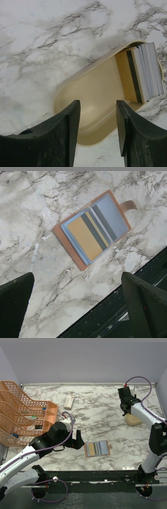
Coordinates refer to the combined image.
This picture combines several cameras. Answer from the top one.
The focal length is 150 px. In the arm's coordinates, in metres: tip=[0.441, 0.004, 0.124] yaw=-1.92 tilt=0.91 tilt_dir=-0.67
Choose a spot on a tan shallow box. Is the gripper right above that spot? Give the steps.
Tan shallow box: pixel (96, 90)
Spot straight below the gripper: (76, 94)
Error right in the image ≈ 0.034 m
Error up in the image ≈ 0.005 m
Image right, in the arm's axes = (cos(yaw), sin(yaw)) = (cos(-1.92), sin(-1.92)) = (-0.342, -0.940)
Image up, in the arm's axes = (-sin(yaw), cos(yaw)) = (0.940, -0.342)
Move = error right × image right + error up × image up = 0.034 × (-0.342, -0.940) + 0.005 × (0.940, -0.342) = (-0.007, -0.034) m
Target = tip + move = (0.441, 0.004) + (-0.007, -0.034) = (0.434, -0.030) m
Distance to move = √((-0.007)² + (-0.034)²) = 0.035 m
Lined up (within 0.02 m)? 0.035 ≥ 0.02, so no
